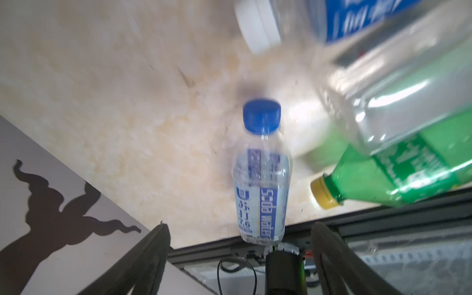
Input: Which way should I jog the tool to line it up with the green bottle at (425, 165), left or right?
Output: Right.
Input: Figure out whether the yellow cap at (323, 197) lies left or right of the hand.
Output: Right for the yellow cap at (323, 197).
Input: Estimate depth: the yellow cap at (323, 197).
Output: Somewhere near 0.16 m.
Input: Identify whether the end effector should move up or down in the wrist image to point at the green bottle at (425, 165).
Output: I'd say up.
